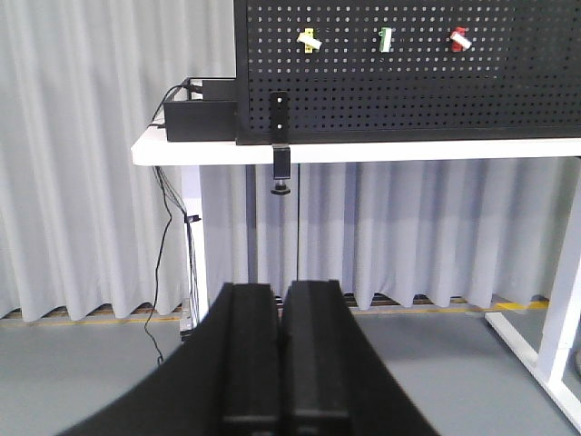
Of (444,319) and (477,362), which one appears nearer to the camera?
(477,362)

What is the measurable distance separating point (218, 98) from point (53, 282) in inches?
49.59

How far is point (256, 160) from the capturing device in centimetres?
78.5

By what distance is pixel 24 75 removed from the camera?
1.39 metres

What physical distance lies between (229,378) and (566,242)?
4.760ft

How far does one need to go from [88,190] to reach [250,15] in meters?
1.08

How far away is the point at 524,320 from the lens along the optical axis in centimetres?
173.2

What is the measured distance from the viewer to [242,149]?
2.596 ft

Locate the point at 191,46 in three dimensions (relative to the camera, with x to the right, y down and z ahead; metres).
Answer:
(-0.283, -0.483, 1.421)

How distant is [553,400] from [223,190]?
1.23 metres

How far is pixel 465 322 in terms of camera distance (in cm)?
172.7

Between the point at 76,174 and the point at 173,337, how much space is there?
669mm

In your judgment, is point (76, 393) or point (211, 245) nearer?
point (76, 393)

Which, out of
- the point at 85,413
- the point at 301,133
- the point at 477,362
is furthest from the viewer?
the point at 477,362

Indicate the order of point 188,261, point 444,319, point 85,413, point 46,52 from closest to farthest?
point 188,261, point 85,413, point 46,52, point 444,319

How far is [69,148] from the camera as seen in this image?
4.967 ft

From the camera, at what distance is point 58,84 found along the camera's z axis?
143.9cm

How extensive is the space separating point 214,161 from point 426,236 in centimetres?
116.4

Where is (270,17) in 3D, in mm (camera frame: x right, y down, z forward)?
(-15, -297, 733)

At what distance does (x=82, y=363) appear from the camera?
149.6 centimetres

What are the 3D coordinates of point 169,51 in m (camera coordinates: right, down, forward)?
(-0.354, -0.471, 1.429)

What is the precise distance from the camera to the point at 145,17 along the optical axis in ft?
4.58

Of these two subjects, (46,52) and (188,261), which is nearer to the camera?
(188,261)
